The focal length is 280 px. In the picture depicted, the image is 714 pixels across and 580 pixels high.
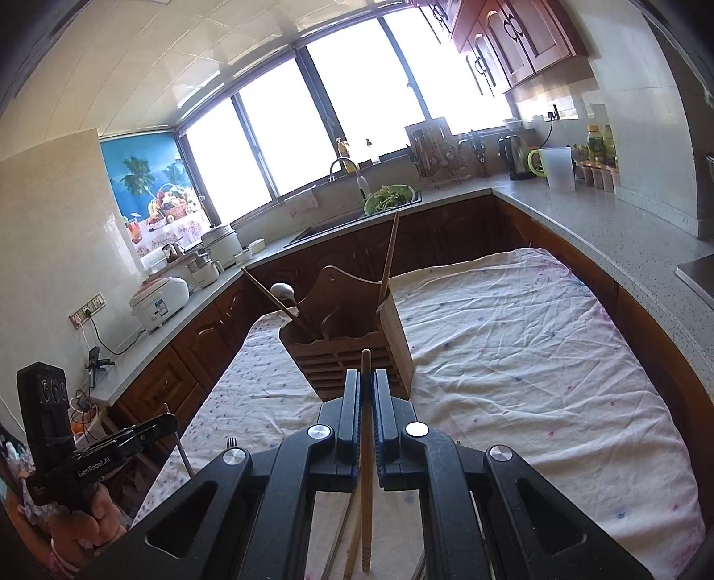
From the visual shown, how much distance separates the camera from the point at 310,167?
190.4cm

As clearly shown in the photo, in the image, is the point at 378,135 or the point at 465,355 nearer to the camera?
the point at 465,355

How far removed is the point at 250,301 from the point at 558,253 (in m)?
1.530

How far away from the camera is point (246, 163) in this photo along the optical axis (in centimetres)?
193.4

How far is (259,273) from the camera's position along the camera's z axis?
155.5 centimetres

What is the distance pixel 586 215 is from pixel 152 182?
257.6 cm

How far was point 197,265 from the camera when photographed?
1468mm

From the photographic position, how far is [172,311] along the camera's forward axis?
3.900 feet

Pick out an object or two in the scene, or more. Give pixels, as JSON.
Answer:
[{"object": "wooden chopstick", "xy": [366, 469]}, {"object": "slatted wooden utensil holder", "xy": [357, 362]}]

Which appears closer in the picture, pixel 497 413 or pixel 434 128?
pixel 497 413

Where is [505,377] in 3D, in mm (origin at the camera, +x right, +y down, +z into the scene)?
(185, 93, 314)

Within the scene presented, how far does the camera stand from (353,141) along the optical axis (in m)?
1.709

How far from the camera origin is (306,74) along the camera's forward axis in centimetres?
149.0

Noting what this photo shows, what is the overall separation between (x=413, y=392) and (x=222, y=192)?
245.8cm

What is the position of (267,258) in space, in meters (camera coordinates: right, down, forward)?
(-0.548, -0.271, 1.497)

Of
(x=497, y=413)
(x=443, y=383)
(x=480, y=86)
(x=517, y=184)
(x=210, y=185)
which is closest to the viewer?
(x=497, y=413)

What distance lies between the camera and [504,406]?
11.14 inches

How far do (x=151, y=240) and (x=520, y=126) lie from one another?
2.710 metres
